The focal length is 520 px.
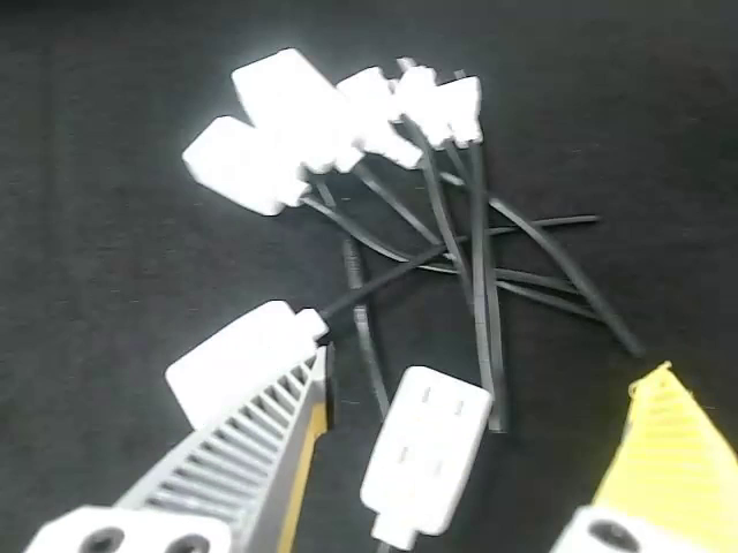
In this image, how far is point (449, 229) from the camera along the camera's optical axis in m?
0.228

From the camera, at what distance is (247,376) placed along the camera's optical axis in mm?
190

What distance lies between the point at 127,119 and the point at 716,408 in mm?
298

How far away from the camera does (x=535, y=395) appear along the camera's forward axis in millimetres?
200

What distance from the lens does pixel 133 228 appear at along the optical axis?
247 millimetres

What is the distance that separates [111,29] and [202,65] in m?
0.069

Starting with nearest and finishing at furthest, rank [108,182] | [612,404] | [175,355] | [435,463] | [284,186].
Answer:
1. [435,463]
2. [612,404]
3. [175,355]
4. [284,186]
5. [108,182]

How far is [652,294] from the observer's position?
0.216 metres

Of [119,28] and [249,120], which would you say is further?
[119,28]

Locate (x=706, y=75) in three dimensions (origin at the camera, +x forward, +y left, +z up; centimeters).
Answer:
(26.6, -17.7, 9.9)

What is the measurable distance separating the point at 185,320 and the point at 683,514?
190 mm

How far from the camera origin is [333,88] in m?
0.255

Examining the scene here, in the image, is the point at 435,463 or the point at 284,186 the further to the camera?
the point at 284,186

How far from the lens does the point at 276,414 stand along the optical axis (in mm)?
103

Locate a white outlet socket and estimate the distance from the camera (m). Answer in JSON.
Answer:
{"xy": [424, 461], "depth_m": 0.172}

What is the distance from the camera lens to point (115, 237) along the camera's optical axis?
246 mm

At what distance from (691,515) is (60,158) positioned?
293 mm

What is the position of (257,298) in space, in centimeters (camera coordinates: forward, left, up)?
(22.6, 4.3, -1.2)
